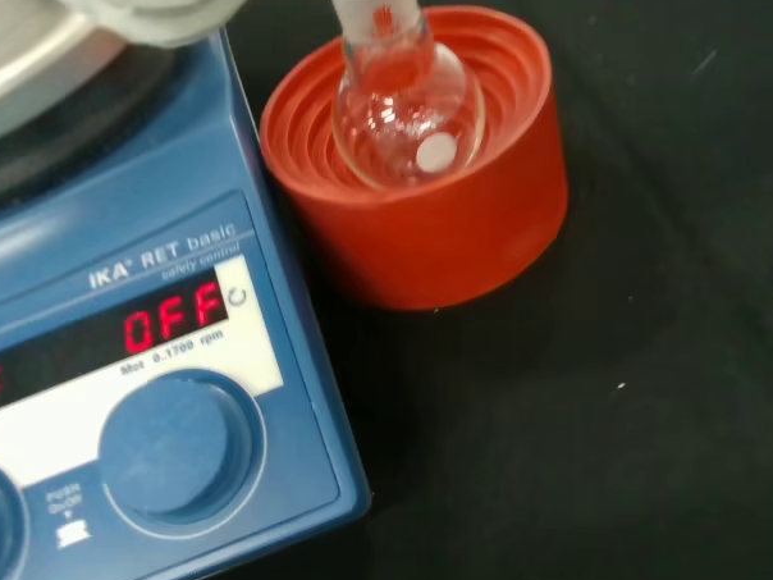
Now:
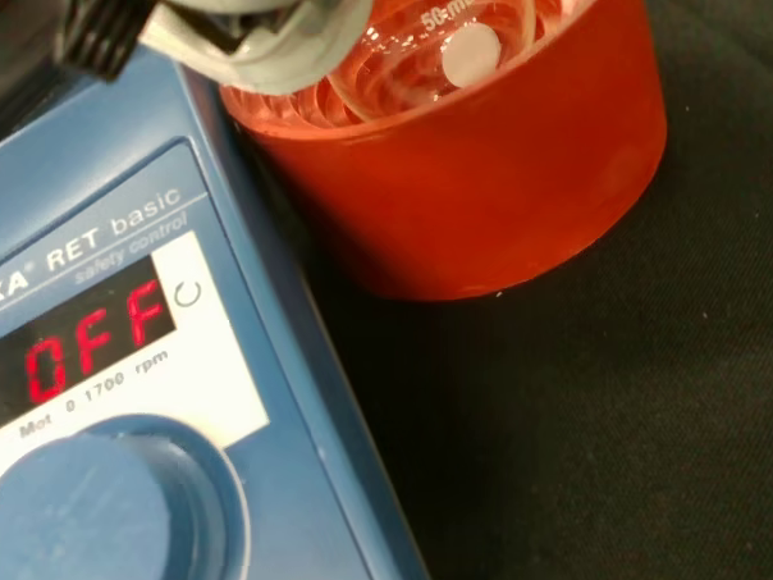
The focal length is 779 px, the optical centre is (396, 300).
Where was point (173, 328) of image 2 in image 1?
[226, 317]
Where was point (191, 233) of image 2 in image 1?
[242, 256]
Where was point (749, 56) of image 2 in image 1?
[633, 163]
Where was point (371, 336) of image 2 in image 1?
[346, 328]
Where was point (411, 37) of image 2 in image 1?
[398, 129]
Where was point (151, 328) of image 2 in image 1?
[211, 315]
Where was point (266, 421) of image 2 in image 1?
[282, 383]
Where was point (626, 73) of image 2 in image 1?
[537, 178]
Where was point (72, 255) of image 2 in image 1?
[159, 259]
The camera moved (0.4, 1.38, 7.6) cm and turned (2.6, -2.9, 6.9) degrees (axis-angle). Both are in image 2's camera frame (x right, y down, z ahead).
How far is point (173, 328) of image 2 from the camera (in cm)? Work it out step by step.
Match in image 1: (226, 317)
Lens distortion: small
Corrected for the turn = (226, 317) rotated by (-2.6, 2.9, -6.9) degrees = (272, 370)
Parallax in x = 272 − 173 = 99 px
Pixels from centre = 272 − 396 = -124 px
Depth = (focal length × move right − pixels from centre × move ahead) / parallax = (779 × 0.4 − (-124) × 7.6) / 99 = (311.6 − (-942.4)) / 99 = 1254 / 99 = 12.7 cm
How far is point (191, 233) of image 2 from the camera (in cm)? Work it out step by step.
Match in image 1: (242, 256)
Lens distortion: small
Corrected for the turn = (242, 256) rotated by (-2.6, 2.9, -6.9) degrees = (281, 308)
Parallax in x = 281 − 191 = 90 px
Pixels from centre = 281 − 396 = -115 px
Depth = (focal length × move right − pixels from centre × move ahead) / parallax = (779 × 0.4 − (-115) × 7.6) / 90 = (311.6 − (-874)) / 90 = 1185.6 / 90 = 13.2 cm
